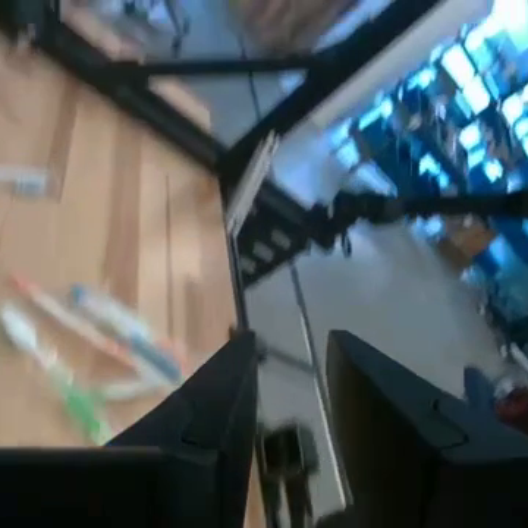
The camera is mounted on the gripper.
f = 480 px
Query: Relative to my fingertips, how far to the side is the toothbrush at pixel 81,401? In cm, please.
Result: Taken left-right from the claw, the toothbrush at pixel 81,401 is located 13.9 centimeters left.
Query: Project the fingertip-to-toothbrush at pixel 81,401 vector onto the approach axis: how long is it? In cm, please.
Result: Depth-wise, along the approach, the toothbrush at pixel 81,401 lies in front of the fingers by 19.8 centimeters.
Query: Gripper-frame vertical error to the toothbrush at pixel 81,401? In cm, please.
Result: The vertical component of the toothbrush at pixel 81,401's offset from the gripper axis, in the wrist image, is 15.6 centimeters down.
